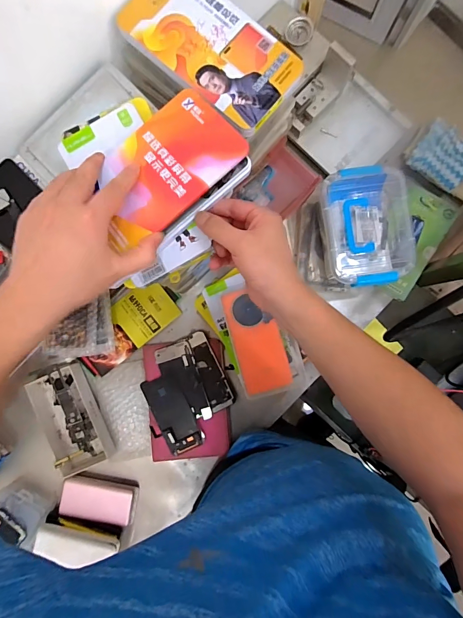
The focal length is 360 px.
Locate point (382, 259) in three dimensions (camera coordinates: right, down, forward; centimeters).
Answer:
(25.0, -8.2, 59.2)

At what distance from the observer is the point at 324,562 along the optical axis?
293 millimetres

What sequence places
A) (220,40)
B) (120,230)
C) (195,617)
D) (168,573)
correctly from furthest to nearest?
(220,40), (120,230), (168,573), (195,617)

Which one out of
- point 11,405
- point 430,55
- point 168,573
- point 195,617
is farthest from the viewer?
point 430,55

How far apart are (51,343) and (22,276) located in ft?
1.186

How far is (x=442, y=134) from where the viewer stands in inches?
24.60

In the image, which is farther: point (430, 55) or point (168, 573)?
point (430, 55)

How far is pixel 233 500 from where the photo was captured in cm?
36.4

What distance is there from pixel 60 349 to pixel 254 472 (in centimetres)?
38.4

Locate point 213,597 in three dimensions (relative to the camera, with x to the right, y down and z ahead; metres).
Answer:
(-0.012, 0.196, 0.243)

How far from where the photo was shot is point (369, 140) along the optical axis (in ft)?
2.146

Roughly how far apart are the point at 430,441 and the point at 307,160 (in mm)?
536

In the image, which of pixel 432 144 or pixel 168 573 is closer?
pixel 168 573

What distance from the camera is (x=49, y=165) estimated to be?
42.3 centimetres

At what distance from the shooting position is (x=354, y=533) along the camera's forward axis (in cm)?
33.0

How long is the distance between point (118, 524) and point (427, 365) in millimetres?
616

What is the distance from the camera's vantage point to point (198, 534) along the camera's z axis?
312 mm

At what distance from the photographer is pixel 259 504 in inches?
13.85

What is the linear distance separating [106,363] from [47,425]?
0.152 m

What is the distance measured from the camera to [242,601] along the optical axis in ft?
0.784

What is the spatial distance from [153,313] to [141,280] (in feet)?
0.939

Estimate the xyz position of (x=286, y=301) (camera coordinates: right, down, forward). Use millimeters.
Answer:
(52, -7, 338)

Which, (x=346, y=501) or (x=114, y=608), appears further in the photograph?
(x=346, y=501)
